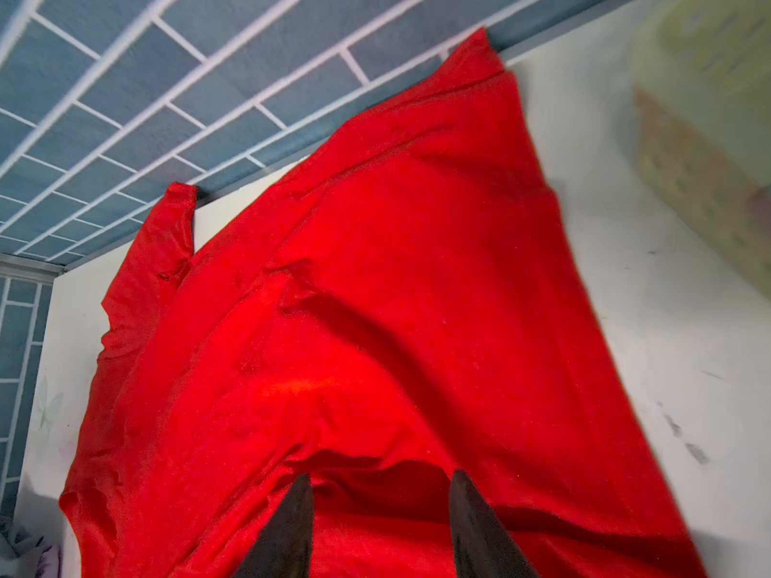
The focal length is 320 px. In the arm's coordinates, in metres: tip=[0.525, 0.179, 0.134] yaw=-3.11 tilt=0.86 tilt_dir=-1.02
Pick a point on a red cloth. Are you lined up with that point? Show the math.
Red cloth: pixel (373, 344)
Going straight down, the gripper lands at: (473, 435)
Error right in the picture ≈ -0.064 m
Error up in the picture ≈ 0.053 m
Picture right, in the arm's axes = (cos(yaw), sin(yaw)) = (cos(-3.11), sin(-3.11)) = (-1.000, -0.032)
Picture up, in the arm's axes = (-sin(yaw), cos(yaw)) = (0.032, -1.000)
Move = error right × picture right + error up × picture up = -0.064 × (-1.000, -0.032) + 0.053 × (0.032, -1.000) = (0.066, -0.051) m
New position = tip + move = (0.525, 0.179) + (0.066, -0.051) = (0.591, 0.128) m
Length of the move = √(0.066² + (-0.051)²) = 0.083 m
Lined up (within 0.02 m)? 0.083 ≥ 0.02, so no
